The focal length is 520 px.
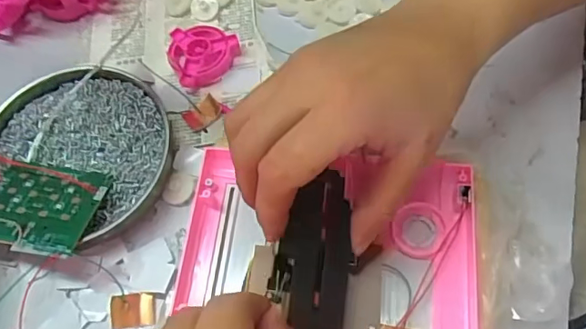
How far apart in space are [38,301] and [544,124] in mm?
362

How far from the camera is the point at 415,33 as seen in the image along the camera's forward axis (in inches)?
9.47

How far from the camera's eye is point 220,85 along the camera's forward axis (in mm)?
394

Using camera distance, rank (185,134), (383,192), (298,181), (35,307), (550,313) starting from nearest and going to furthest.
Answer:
(298,181) < (383,192) < (550,313) < (35,307) < (185,134)

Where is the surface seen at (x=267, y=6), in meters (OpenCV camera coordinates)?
(-0.021, -0.130, 0.427)

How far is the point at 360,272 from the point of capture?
0.942 ft

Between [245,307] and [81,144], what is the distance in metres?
0.217

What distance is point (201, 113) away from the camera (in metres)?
0.382

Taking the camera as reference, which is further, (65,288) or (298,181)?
(65,288)

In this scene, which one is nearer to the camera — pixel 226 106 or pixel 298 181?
pixel 298 181

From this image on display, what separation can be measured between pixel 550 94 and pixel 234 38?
9.25 inches

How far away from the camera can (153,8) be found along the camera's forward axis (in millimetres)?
438

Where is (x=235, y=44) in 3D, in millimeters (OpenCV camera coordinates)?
(-44, -91, 397)

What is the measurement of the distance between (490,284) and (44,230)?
0.866 ft

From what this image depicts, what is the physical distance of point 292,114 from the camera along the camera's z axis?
8.87 inches

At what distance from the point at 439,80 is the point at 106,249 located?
237 millimetres

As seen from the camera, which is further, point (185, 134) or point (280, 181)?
point (185, 134)

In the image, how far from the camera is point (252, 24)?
420mm

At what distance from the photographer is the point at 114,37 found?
427mm

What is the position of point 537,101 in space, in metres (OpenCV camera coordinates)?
(0.175, -0.045, 0.371)

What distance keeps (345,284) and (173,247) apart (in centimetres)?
12.4

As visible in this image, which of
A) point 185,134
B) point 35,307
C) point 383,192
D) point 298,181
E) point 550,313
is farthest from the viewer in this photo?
point 185,134

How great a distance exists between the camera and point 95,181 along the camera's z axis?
0.355 metres
